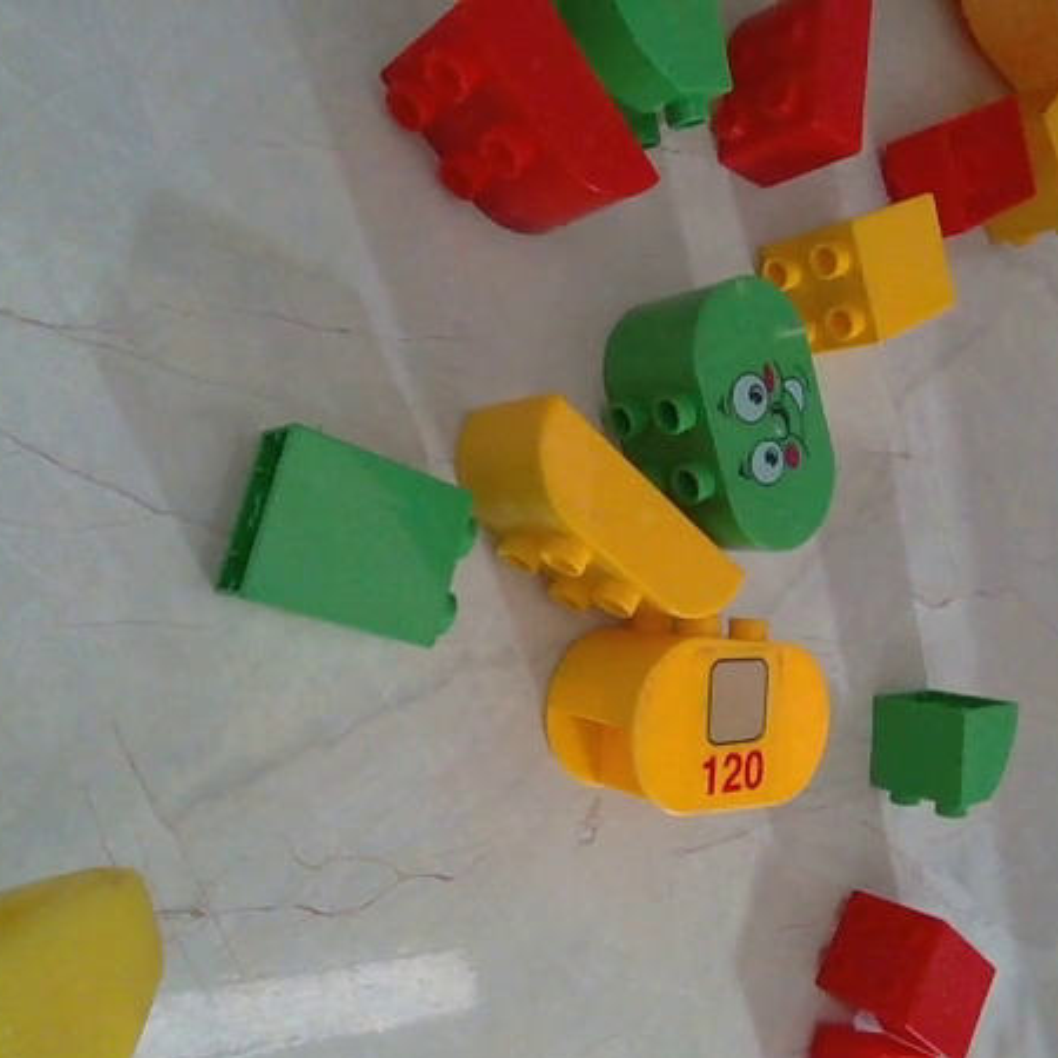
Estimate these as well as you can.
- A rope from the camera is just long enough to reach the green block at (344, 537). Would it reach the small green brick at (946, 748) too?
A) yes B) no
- B) no
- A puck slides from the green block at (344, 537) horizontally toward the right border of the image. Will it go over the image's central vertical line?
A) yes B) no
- A) yes
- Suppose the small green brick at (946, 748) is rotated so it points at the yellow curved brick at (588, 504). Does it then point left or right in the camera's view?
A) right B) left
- B) left
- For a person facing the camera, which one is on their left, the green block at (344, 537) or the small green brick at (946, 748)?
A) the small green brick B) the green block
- A) the small green brick
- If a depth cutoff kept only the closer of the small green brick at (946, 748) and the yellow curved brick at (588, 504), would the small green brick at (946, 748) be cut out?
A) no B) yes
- B) yes
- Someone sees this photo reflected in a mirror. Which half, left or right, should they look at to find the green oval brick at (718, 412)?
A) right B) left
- B) left
